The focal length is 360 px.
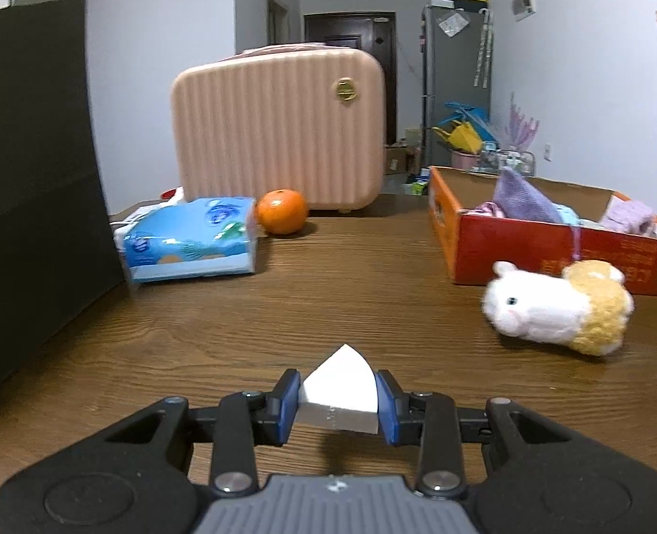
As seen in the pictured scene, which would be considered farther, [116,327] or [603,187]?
[603,187]

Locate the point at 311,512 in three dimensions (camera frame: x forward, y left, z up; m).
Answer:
(0.049, 0.003, -0.041)

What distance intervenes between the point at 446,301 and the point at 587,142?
4.816 ft

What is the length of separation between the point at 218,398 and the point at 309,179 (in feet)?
1.13

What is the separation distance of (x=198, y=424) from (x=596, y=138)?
5.392 feet

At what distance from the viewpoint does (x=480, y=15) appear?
221.9 cm

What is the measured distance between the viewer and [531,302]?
0.22m

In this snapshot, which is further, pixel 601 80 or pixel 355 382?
pixel 601 80

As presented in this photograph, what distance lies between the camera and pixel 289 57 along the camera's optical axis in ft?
1.34

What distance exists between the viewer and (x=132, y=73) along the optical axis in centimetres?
237.3

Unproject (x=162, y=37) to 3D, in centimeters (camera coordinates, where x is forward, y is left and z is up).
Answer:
(222.4, 135.2, 188.5)

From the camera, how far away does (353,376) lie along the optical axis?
0.492ft

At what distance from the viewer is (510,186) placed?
319 mm

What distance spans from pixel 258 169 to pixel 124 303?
0.26 m

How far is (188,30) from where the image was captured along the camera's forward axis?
2.19 metres

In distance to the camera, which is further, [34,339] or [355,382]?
[34,339]

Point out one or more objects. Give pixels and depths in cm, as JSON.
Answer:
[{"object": "white foam wedge", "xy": [338, 393], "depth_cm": 14.1}, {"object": "pink suitcase", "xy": [279, 131], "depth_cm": 45.7}, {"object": "blue tissue pack", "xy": [190, 245], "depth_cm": 33.1}, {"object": "wooden table", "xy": [341, 281], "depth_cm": 34.1}]

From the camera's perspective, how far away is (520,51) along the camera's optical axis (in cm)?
177.8
